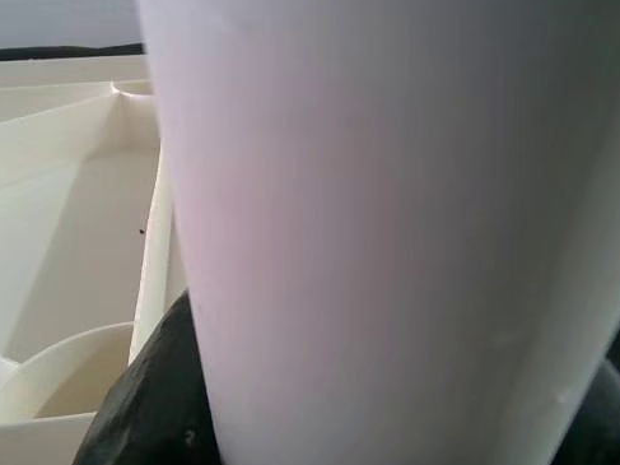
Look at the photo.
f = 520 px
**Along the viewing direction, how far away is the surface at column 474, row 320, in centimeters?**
about 5.2 centimeters

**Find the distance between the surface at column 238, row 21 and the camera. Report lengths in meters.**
about 0.040 meters

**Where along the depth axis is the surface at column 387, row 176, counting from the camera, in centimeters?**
about 4.4 centimeters

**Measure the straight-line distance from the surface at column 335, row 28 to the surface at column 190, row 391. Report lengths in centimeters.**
about 4.3 centimeters

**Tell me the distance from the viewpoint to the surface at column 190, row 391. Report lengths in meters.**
about 0.060 meters

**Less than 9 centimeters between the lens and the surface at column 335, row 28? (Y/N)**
Y

